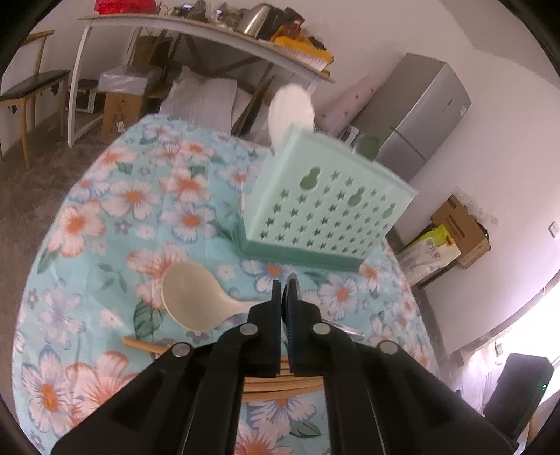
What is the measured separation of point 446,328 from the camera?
1.24 m

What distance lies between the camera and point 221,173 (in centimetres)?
28.9

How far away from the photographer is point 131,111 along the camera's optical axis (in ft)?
2.43

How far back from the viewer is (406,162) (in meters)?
1.67

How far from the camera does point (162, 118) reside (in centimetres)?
31.4

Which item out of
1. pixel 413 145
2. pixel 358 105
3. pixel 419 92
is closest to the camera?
pixel 419 92

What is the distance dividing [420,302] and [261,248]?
1.67m

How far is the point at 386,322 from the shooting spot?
26.0cm

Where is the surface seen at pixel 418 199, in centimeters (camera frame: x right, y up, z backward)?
(138.1, 36.4, -181.7)

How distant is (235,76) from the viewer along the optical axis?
135.6cm

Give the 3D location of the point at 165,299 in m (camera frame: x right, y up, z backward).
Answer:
(-0.081, -0.045, -0.131)

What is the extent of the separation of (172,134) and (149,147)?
6.5 cm

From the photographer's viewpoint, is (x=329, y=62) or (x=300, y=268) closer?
(x=300, y=268)

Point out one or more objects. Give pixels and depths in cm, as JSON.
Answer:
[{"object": "mint-green star-holed utensil holder", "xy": [329, 210], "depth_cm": 20.9}, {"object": "cream rice paddle", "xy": [196, 301], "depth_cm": 15.5}, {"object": "white paddle", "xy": [291, 112], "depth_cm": 15.7}, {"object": "grey fridge", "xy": [420, 116], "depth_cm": 130.7}]

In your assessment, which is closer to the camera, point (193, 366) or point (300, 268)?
point (193, 366)

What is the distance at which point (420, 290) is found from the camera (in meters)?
1.48

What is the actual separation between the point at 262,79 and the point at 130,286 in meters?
1.72

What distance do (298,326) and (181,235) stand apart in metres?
0.15
